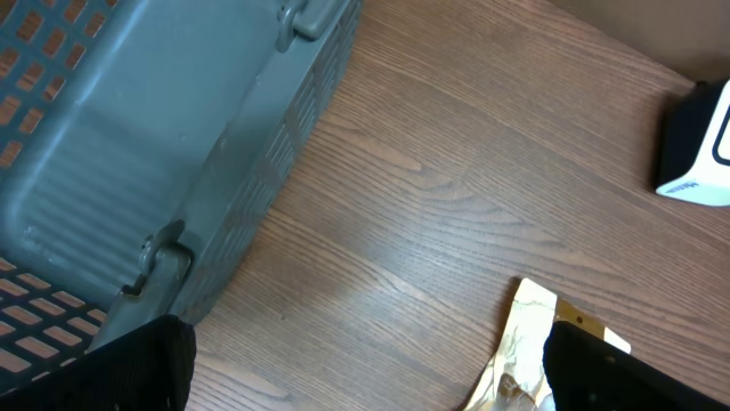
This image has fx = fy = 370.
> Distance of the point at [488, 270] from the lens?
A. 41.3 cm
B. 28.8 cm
A
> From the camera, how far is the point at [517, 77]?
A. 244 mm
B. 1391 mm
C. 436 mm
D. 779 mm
C
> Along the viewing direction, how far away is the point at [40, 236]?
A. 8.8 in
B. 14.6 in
B
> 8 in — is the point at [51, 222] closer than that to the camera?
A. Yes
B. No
B
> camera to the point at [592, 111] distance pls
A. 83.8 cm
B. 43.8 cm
B
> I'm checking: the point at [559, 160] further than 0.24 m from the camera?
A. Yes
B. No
A
